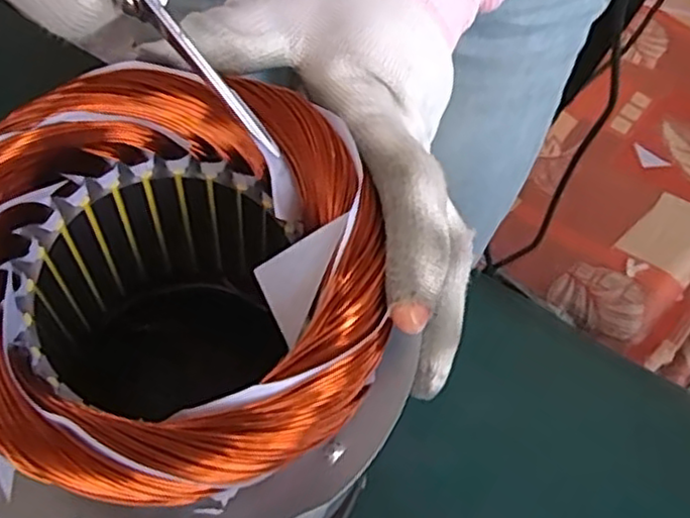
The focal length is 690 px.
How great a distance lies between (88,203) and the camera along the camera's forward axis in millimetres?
218

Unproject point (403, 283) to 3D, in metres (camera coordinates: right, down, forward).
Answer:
(0.014, 0.006, 0.177)

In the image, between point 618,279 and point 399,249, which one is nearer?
point 399,249

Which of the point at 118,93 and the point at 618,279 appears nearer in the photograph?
the point at 118,93

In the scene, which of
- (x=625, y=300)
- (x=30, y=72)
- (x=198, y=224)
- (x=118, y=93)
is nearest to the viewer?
(x=118, y=93)

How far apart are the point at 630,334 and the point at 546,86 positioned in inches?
9.61

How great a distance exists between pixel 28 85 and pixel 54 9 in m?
0.231

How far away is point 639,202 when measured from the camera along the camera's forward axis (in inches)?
25.32

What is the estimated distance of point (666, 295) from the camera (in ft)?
1.963

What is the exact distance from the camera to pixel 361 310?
17.9 centimetres

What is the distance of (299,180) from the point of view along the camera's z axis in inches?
8.20

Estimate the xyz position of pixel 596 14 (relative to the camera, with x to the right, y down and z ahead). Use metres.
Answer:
(0.142, -0.141, 0.408)

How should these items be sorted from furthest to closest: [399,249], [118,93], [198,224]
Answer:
[198,224] > [118,93] > [399,249]

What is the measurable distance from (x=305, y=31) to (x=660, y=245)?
488mm

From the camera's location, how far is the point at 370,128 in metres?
0.202

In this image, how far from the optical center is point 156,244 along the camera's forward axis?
26.6 cm

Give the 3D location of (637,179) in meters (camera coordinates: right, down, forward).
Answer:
(0.261, -0.074, 0.659)

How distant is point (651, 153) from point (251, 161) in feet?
1.813

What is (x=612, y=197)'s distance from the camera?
2.126 ft

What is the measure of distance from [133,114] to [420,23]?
0.097 m

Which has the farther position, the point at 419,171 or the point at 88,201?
the point at 88,201

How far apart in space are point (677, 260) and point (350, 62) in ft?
1.588

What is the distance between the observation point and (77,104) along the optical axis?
199 mm
